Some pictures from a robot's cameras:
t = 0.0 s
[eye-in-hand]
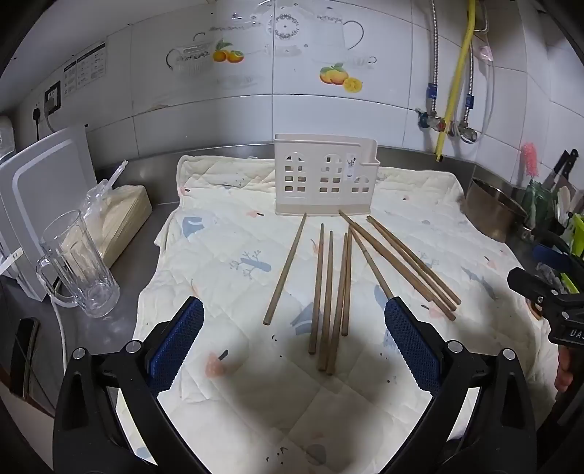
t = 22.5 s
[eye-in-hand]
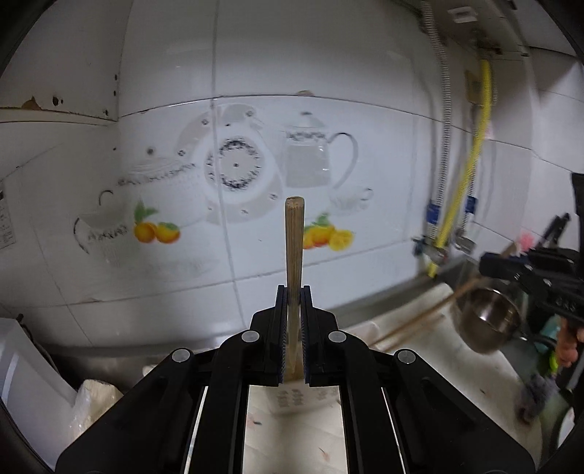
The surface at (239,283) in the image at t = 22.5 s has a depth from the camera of 32 cm.
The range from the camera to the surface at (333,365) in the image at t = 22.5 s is 7 cm.
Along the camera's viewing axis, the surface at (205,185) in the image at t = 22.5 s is 25 cm out.
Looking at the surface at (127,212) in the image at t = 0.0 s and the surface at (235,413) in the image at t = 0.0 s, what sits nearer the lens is the surface at (235,413) in the image at t = 0.0 s.
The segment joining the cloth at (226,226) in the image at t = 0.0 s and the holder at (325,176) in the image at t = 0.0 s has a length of 19 cm.
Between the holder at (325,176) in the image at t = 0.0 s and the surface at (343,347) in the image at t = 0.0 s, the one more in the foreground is the surface at (343,347) in the image at t = 0.0 s.
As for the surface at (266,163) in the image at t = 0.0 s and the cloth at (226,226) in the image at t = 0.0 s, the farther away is the surface at (266,163) in the image at t = 0.0 s.
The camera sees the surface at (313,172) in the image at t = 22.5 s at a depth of 30 cm.
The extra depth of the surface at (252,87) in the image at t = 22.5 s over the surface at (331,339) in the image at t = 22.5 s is 15 cm.
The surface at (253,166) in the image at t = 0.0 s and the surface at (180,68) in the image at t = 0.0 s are 29 cm apart.
